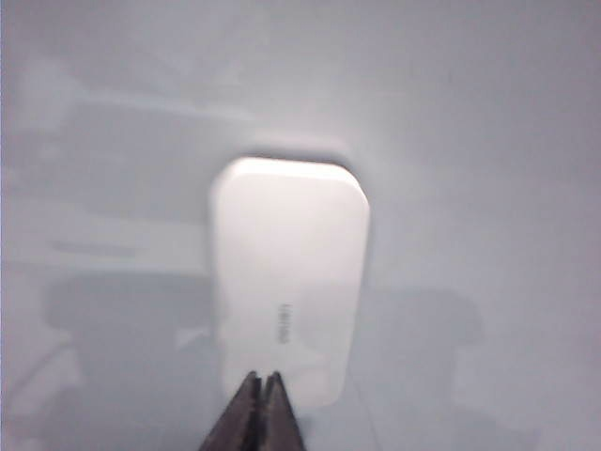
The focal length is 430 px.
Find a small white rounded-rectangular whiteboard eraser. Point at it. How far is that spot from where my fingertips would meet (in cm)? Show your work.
Where the fingertips would meet: pixel (265, 390), depth ≈ 9.6 cm
Small white rounded-rectangular whiteboard eraser: pixel (291, 220), depth ≈ 17.8 cm
Forward = object depth − fingertip depth = 17.8 − 9.6 = 8.2 cm
Right of the fingertips ≈ 0.3 cm
Down from the fingertips ≈ -3.9 cm
Straight-line distance = √(forward² + right² + down²) = √(8.2² + 0.3² + (-3.9)²) = 9.1 cm
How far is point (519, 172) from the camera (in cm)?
19.5
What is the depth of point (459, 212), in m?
0.200
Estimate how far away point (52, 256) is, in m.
0.196
